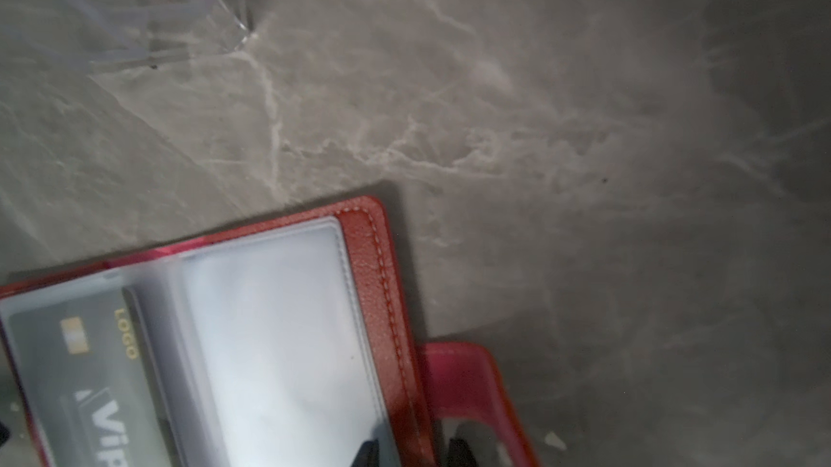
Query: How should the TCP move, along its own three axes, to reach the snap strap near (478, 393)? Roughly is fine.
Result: right 2 cm, then up 2 cm, then forward 1 cm
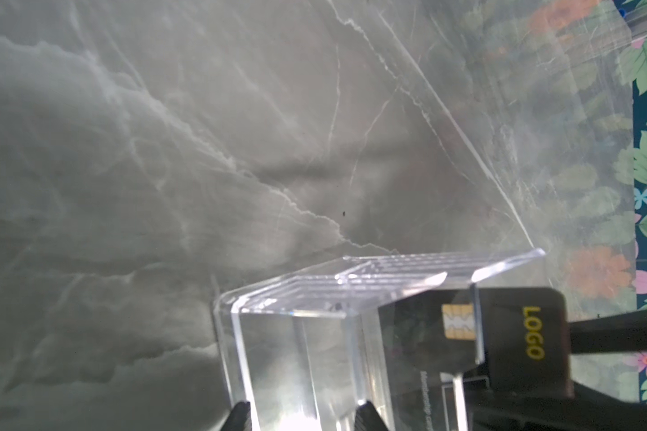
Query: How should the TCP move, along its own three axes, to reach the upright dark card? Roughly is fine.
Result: right 7 cm, then up 2 cm, then forward 1 cm
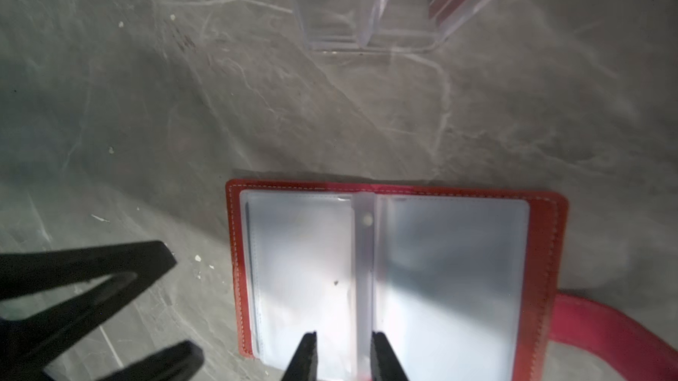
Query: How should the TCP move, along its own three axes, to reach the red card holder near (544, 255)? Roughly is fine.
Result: right 9 cm, then up 2 cm, then forward 2 cm
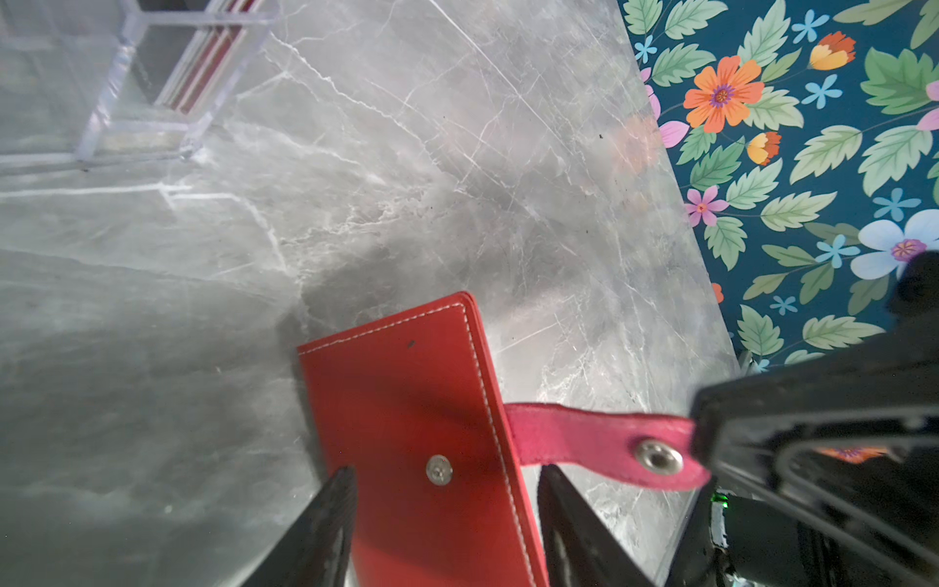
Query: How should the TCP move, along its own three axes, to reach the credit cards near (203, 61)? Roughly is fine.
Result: left 7 cm, then up 10 cm, then forward 6 cm
